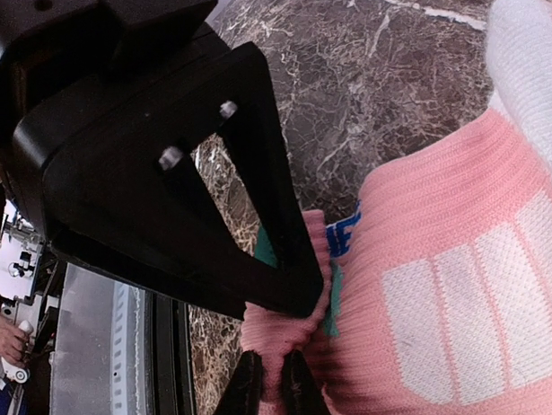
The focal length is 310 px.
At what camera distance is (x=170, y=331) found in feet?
0.561

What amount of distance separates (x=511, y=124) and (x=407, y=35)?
0.083m

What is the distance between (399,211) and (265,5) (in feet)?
0.960

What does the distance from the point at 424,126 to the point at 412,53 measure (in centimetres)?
4.2

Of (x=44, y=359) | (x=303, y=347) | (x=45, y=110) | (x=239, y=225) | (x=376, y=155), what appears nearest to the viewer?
(x=45, y=110)

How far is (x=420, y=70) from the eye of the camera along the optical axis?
0.365 ft

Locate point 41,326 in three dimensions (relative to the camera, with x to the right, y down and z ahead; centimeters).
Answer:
(-52.4, 26.7, 51.4)

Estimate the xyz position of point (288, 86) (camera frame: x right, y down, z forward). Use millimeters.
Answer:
(8, -74, 178)

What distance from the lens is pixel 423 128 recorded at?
102mm

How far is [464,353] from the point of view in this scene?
0.186 ft

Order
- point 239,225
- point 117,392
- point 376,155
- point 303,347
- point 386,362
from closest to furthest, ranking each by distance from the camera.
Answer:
point 386,362 → point 303,347 → point 376,155 → point 239,225 → point 117,392

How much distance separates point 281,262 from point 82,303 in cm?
39.0

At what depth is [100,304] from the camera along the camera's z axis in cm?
28.5

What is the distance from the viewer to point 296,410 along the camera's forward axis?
0.202ft

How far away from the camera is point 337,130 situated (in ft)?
0.439

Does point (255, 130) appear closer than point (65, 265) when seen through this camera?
Yes

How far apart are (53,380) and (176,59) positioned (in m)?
0.623

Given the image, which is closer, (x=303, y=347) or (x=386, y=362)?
(x=386, y=362)

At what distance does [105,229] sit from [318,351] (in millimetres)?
69

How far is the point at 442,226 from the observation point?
0.226 feet

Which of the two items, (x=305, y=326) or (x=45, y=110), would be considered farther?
(x=305, y=326)

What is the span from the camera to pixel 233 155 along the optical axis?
90 millimetres

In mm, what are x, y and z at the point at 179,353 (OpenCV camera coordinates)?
(-56, 86, 161)
